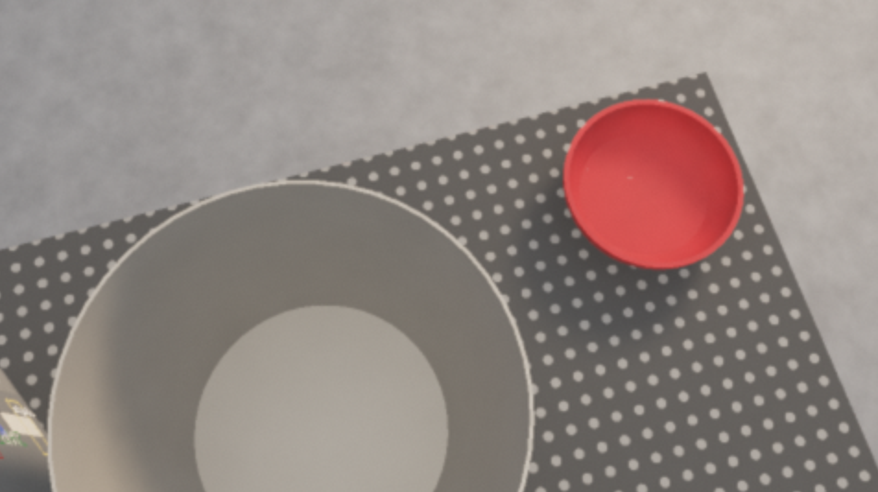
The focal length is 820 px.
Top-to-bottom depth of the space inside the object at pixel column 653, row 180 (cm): 2 cm
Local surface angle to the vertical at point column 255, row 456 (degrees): 90°
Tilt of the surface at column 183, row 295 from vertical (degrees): 11°
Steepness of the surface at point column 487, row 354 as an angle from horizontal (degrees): 81°
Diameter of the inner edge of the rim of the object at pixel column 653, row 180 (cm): 11 cm
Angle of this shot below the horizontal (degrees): 73°
